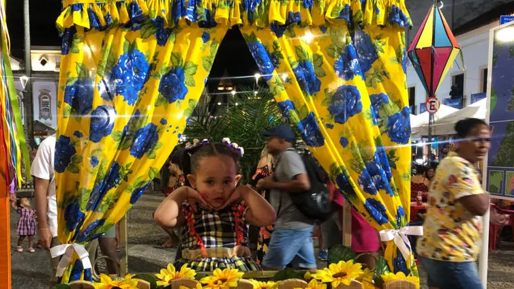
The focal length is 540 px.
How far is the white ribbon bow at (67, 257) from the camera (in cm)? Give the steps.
Opposite edges: (51, 258), (89, 258)
Real span: about 16.0 cm
Span in the image = 89 - 51 = 38 px
Distance = focal length * real span / span in the image = 540 * 16.0 / 38 = 227.4 cm
